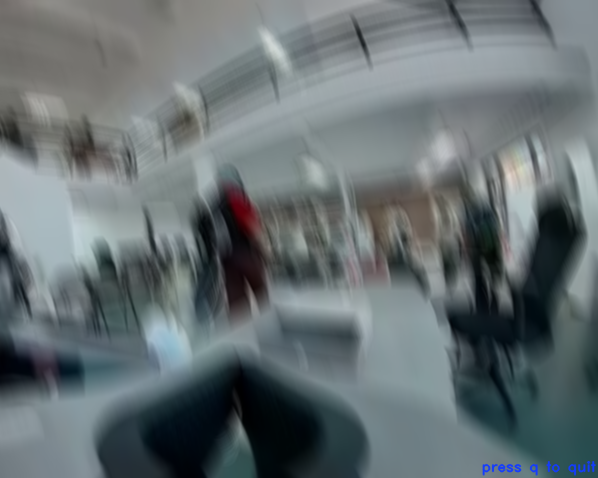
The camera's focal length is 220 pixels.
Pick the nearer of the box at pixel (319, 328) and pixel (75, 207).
The box at pixel (319, 328)

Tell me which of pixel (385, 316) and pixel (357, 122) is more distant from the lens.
Pixel (357, 122)

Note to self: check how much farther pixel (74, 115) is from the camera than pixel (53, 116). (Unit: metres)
0.53m

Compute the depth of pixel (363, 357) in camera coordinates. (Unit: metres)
0.49m

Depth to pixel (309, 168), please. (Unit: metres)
4.21m

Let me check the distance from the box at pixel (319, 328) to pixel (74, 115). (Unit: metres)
8.54m

